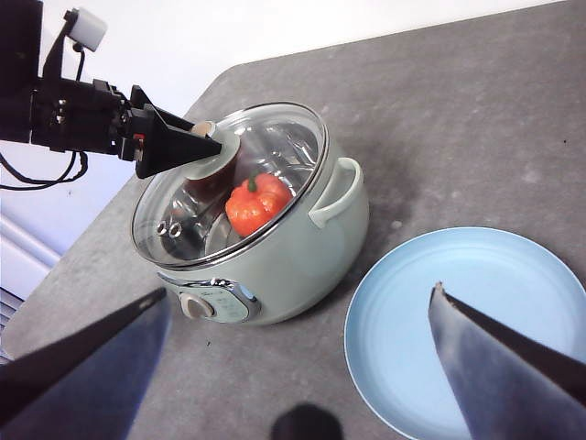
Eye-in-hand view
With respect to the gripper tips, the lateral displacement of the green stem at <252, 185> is fifty-four millimetres to the left.
